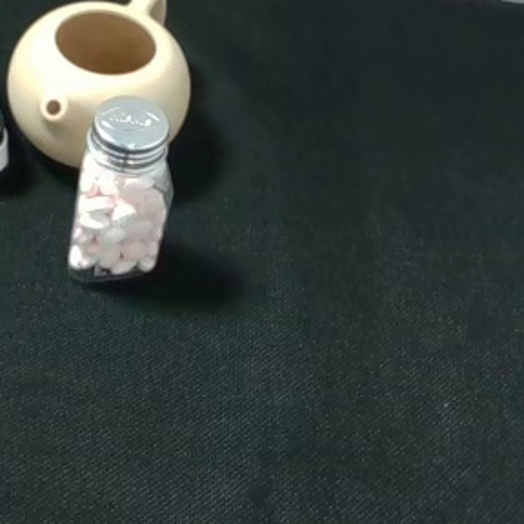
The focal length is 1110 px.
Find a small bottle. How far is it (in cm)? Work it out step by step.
Position in the image: (126, 186)
Endpoints: (78, 184), (172, 198)
Size in the image = √((172 - 78)² + (198 - 184)²) = 95 px
Physical size ≈ 4.0 cm
Depth = focal length · physical size / size in the image = 1110 · 4.0 / 95 = 46.7 cm
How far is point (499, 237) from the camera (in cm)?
54.9
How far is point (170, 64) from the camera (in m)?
0.516
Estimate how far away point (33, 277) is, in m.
0.488
